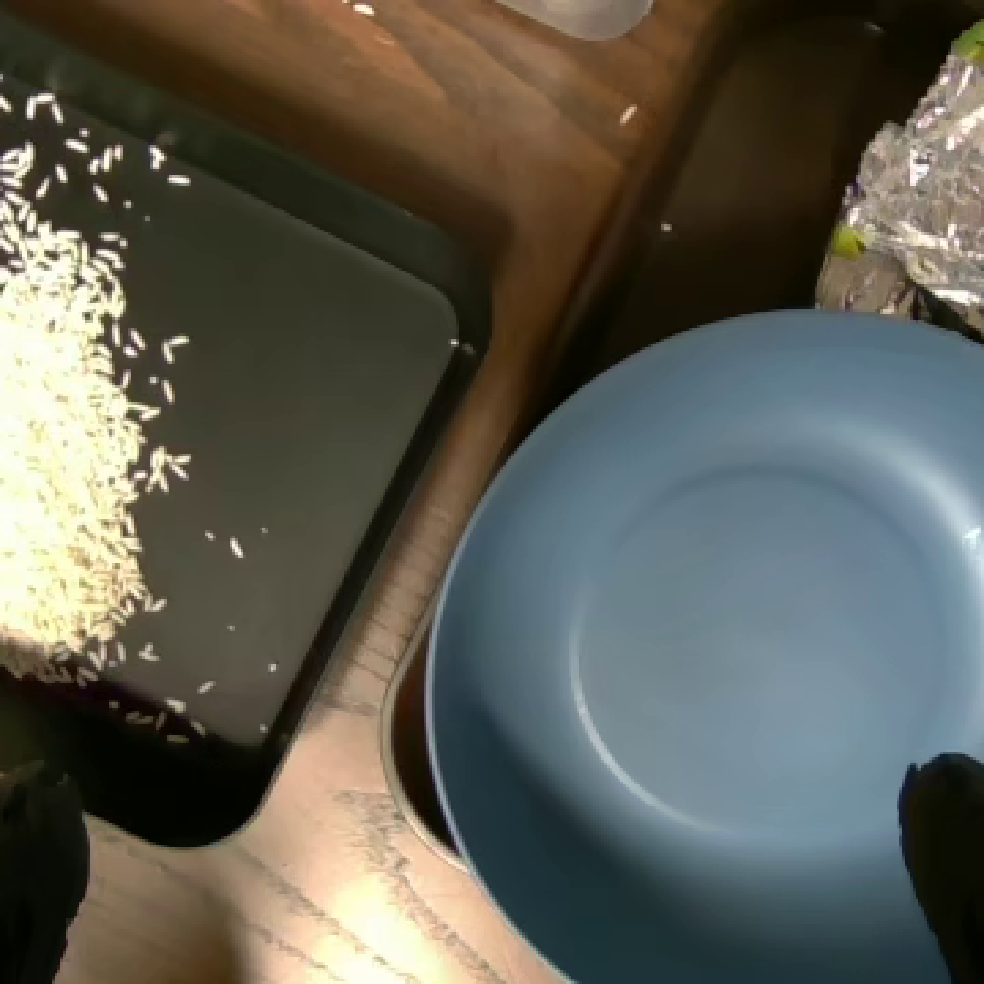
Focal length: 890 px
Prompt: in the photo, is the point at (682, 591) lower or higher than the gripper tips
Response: In the photo, the point at (682, 591) appears higher than the gripper tips.

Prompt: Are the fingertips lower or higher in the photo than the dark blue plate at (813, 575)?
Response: In the photo, the fingertips appear lower than the dark blue plate at (813, 575).

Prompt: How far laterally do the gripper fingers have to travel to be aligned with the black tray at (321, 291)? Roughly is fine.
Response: Something like 5 cm to the left.

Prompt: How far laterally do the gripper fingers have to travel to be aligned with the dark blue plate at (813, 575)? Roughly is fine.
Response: Something like 10 cm to the right.

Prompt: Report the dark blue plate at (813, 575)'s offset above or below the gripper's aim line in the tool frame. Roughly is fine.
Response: Go 7 cm down.

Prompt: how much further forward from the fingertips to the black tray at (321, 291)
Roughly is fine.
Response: I'd say 20 cm.

